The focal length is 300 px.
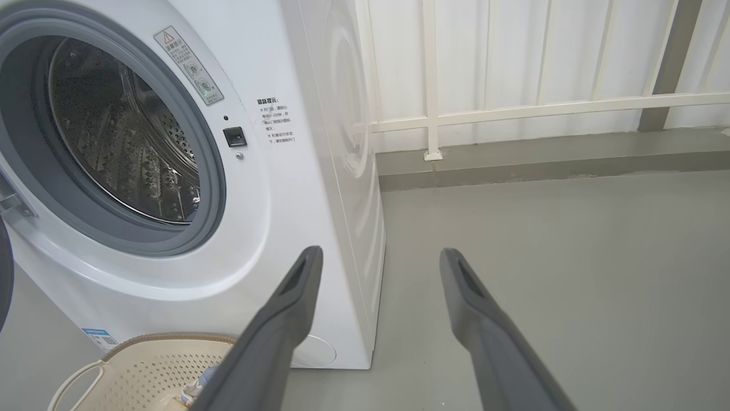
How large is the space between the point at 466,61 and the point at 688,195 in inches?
28.96

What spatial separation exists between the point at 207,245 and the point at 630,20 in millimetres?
1242

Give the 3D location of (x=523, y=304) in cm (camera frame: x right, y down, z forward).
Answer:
(31.8, 19.8, 58.1)

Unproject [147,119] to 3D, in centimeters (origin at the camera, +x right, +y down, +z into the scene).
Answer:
(-44.9, -17.6, 60.8)

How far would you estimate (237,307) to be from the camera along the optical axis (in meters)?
0.461

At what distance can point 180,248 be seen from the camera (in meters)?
0.428

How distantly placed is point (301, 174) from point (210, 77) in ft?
0.439

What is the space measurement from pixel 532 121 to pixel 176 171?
3.646 feet

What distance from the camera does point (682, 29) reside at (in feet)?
2.609

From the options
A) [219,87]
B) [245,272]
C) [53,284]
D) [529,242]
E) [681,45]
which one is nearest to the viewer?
[219,87]

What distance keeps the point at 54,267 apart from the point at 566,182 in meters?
1.246

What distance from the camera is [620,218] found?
28.82 inches

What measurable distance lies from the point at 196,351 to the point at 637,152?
1.282m

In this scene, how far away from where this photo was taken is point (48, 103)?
1.352 ft

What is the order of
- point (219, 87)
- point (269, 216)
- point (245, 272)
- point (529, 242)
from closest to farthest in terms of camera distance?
point (219, 87) < point (269, 216) < point (245, 272) < point (529, 242)

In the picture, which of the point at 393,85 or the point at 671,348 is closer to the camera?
the point at 671,348

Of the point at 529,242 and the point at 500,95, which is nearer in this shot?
the point at 529,242

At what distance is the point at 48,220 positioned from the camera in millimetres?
441

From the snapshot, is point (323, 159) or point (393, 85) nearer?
point (323, 159)

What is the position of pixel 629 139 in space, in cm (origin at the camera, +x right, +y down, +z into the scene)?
(91.4, -22.9, 97.1)

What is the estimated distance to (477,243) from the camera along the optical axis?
75.1 centimetres

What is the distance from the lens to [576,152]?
3.134 ft

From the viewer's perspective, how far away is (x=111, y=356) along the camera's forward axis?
1.612 ft
